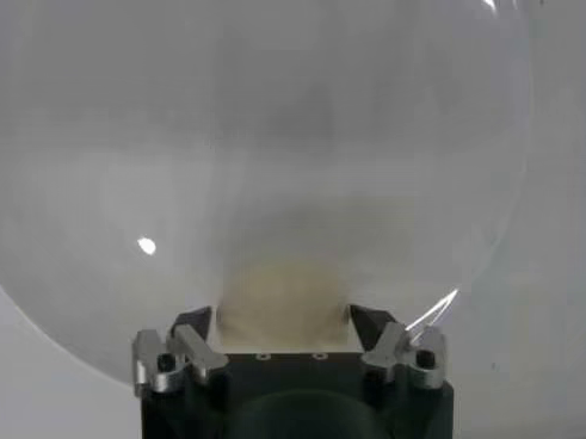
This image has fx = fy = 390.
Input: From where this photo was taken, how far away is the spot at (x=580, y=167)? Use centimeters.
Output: 28.6 centimeters.
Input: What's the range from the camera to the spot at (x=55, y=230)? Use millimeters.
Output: 205 millimeters.
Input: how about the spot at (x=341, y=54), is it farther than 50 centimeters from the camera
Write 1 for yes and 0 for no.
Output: 0
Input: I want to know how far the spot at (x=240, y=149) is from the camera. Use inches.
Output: 8.8 inches.
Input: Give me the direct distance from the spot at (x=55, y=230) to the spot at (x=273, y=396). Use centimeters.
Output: 15.2 centimeters.
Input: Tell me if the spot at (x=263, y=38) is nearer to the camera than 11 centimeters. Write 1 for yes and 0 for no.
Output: 0
